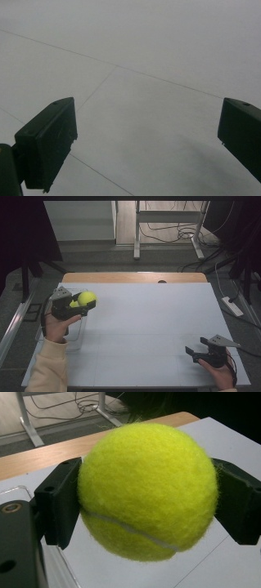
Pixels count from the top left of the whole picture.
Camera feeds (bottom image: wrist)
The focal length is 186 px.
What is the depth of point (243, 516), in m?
0.08
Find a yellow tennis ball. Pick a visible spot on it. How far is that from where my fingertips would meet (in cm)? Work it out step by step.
Where the fingertips would meet: pixel (140, 478), depth ≈ 10.8 cm
Yellow tennis ball: pixel (148, 487), depth ≈ 7.6 cm
Ahead = object depth - fingertip depth = 7.6 - 10.8 = -3.2 cm
Right of the fingertips ≈ 0.2 cm
Down from the fingertips ≈ 0.5 cm
Total distance = √(ahead² + right² + down²) = √((-3.2)² + 0.2² + 0.5²) = 3.2 cm
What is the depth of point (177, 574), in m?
0.25
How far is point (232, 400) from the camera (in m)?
1.12
